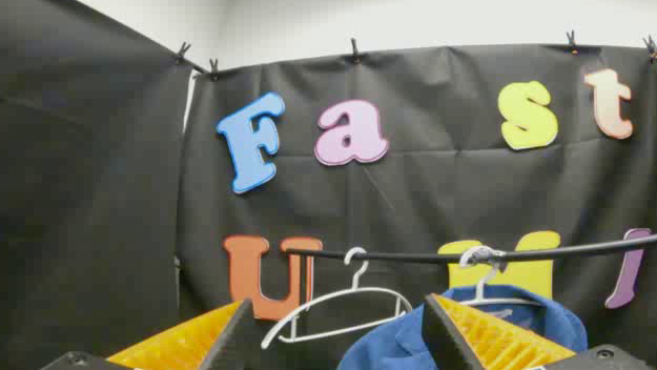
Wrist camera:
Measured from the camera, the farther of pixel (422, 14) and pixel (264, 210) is pixel (422, 14).
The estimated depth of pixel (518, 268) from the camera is 0.742 m.
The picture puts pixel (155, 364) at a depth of 0.088 m.
